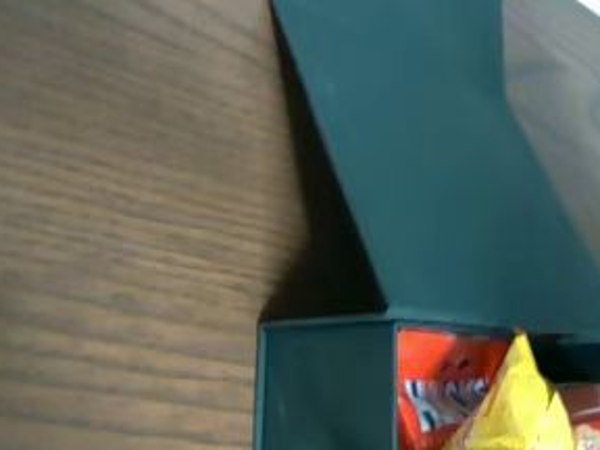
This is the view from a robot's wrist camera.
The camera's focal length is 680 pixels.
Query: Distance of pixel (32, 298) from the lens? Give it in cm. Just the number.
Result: 24.7
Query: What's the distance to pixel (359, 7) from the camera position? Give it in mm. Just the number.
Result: 383
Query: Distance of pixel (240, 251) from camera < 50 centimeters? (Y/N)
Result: Y
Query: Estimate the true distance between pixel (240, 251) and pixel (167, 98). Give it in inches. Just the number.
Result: 2.9
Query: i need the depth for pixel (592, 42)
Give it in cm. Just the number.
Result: 57.0
